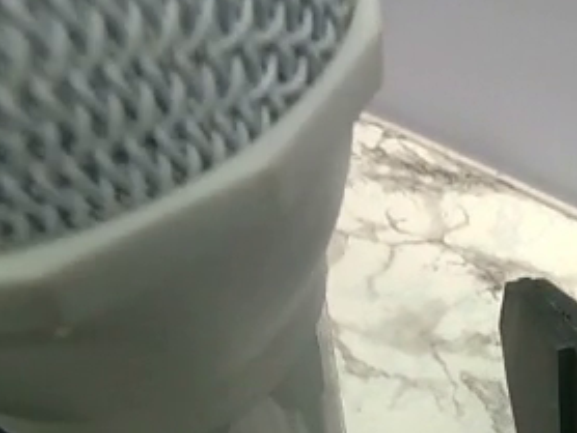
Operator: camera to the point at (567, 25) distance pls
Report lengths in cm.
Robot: 53.3 cm.
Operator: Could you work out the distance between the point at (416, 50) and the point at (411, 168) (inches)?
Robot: 4.1 in.
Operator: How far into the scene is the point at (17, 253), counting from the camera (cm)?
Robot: 7.2 cm.
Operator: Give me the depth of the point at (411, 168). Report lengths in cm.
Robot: 70.8 cm.
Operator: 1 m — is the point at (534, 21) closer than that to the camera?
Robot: Yes.
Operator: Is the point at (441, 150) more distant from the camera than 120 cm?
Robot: No.
